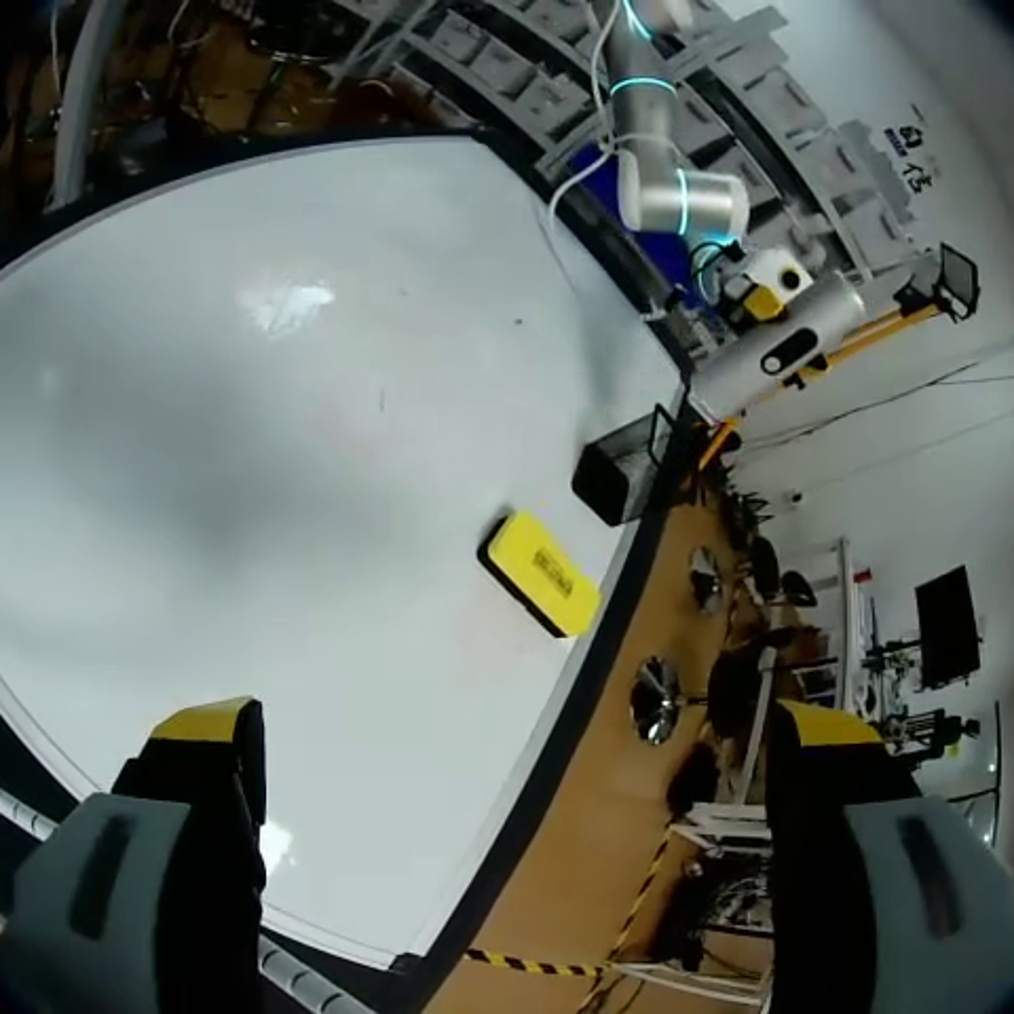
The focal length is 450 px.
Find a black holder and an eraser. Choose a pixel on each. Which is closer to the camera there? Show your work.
Black holder: at (624, 467), depth ≈ 41.8 cm
Eraser: at (541, 571), depth ≈ 34.5 cm
Depths: 34.5 < 41.8
Answer: eraser
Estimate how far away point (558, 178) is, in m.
1.54
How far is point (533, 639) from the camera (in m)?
0.35
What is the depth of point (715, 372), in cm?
34.4
